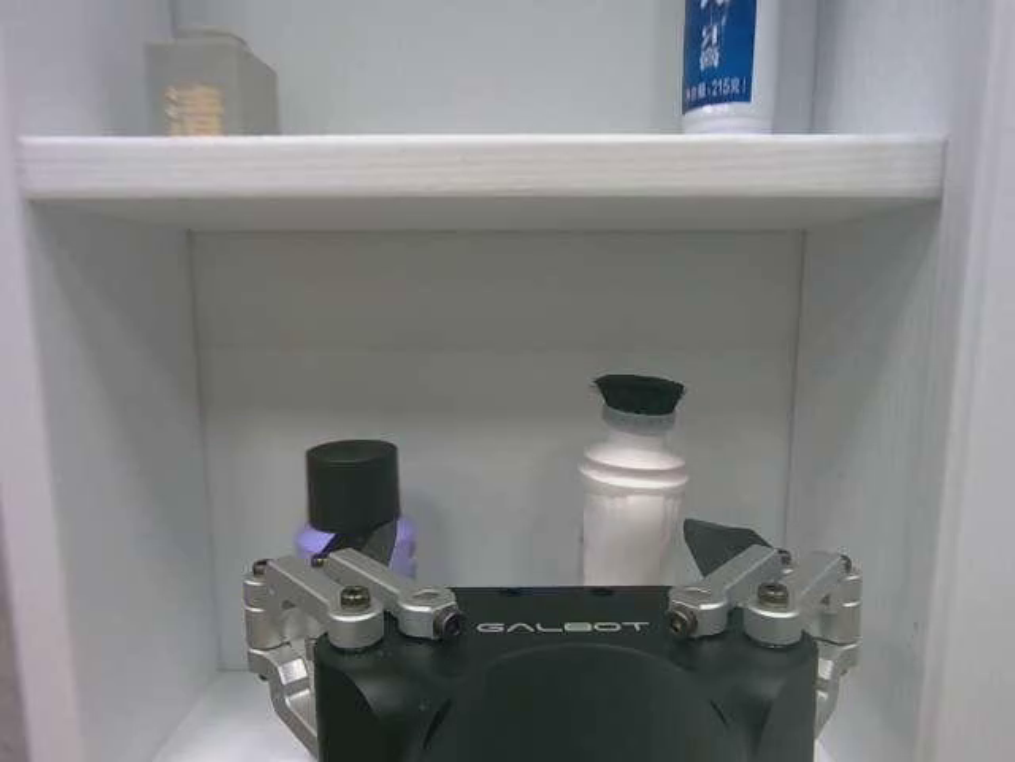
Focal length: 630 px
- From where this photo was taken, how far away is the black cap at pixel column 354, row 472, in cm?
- It's roughly 21.6 cm from the lens.
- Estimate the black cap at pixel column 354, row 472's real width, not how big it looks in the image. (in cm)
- I'd put it at 3.1 cm.
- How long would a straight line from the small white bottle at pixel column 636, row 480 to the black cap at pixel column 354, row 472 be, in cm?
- Around 9.6 cm, point to point.
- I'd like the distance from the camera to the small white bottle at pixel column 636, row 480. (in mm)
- Looks like 207 mm.
